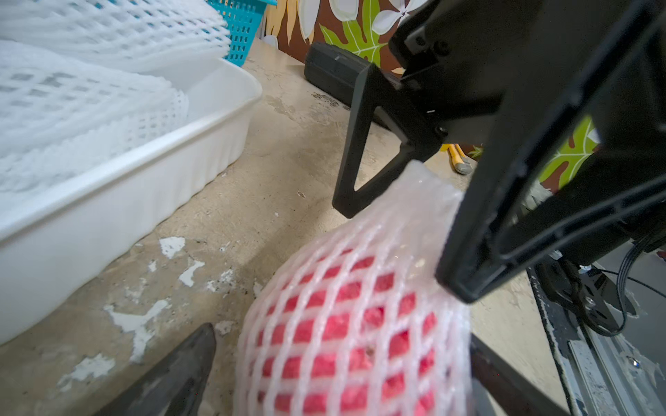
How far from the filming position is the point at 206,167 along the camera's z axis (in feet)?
0.53

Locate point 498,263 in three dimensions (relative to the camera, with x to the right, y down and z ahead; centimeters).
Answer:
(4.3, 1.4, 6.0)

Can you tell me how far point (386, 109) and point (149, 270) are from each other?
0.16 metres

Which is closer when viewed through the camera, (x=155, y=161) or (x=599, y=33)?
(x=599, y=33)

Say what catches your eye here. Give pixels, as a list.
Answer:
- apple [352,323]

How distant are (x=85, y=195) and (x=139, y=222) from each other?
0.143ft

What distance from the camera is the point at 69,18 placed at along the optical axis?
0.13m

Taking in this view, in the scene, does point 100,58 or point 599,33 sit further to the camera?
point 100,58

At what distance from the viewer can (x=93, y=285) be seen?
0.384 ft

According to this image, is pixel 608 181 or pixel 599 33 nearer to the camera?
pixel 599 33

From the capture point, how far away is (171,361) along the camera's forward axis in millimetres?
72

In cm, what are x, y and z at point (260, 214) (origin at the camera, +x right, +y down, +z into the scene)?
(-5.7, 0.7, 18.9)

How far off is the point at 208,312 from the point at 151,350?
27 millimetres

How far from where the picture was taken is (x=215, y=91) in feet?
0.73

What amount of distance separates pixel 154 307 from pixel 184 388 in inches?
2.30

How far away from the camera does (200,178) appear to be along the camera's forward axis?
162 millimetres

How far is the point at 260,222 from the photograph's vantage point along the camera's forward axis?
0.18m

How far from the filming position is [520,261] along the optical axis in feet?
0.20
